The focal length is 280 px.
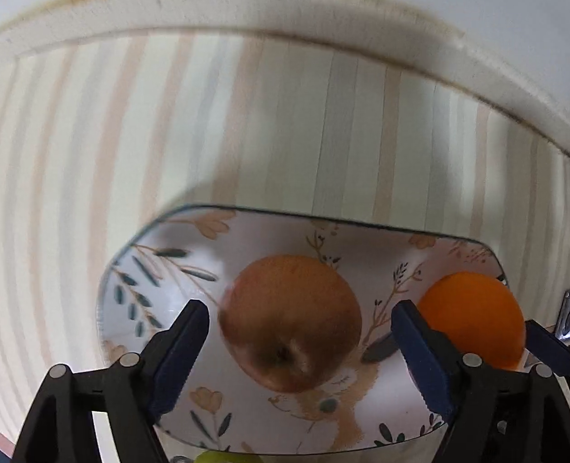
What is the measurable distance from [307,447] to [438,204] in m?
0.19

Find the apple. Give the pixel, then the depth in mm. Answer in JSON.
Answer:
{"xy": [292, 322], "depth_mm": 100}

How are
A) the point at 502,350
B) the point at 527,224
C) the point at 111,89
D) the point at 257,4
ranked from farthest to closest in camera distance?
1. the point at 527,224
2. the point at 111,89
3. the point at 257,4
4. the point at 502,350

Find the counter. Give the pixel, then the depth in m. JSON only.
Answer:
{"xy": [70, 146], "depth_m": 0.140}

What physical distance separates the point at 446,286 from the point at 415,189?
0.07 m

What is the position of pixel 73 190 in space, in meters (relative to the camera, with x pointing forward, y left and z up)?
(0.143, 0.140, 0.026)

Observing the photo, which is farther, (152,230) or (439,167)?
(439,167)

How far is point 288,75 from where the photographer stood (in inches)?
6.00

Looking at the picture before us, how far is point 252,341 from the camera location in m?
0.10

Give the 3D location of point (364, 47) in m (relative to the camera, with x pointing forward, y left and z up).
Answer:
(0.148, -0.051, 0.121)

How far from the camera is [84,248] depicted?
0.482 ft

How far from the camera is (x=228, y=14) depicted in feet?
0.42

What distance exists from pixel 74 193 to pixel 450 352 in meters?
0.21

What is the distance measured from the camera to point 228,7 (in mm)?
121

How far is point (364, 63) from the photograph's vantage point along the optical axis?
156mm

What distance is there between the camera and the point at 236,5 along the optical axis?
11.9 cm

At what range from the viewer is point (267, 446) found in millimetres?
145

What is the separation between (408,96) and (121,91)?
192mm

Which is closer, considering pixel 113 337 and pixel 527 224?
pixel 113 337
